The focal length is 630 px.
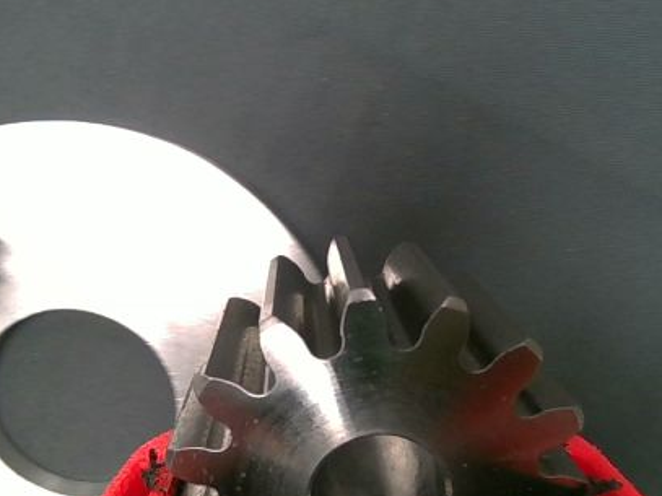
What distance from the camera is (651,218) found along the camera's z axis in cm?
15.8

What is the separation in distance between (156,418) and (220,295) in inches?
1.56

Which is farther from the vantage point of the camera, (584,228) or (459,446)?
(584,228)

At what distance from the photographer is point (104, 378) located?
0.157 metres

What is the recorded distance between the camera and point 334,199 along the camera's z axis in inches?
5.98

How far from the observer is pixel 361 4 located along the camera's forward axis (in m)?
0.147

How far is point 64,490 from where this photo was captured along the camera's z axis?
6.23 inches

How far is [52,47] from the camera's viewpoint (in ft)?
0.469

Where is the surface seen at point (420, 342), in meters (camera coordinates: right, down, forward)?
(0.010, 0.011, 0.069)

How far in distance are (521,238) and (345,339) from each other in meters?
0.100

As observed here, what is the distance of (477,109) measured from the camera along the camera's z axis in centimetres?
15.2

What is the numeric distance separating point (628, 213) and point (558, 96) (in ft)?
0.113

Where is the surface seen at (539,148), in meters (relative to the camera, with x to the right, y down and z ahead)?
(0.050, -0.024, 0.154)

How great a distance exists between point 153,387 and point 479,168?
9.8 centimetres

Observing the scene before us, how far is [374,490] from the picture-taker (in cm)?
8.1

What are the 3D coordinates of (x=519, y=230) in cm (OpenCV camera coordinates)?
(4.7, -0.4, 15.7)

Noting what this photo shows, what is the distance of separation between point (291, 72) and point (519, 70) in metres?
0.054

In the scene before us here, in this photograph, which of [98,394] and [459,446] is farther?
[98,394]

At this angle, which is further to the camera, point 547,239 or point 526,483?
point 547,239

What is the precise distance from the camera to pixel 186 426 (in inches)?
2.97

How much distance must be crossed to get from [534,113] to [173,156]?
86mm
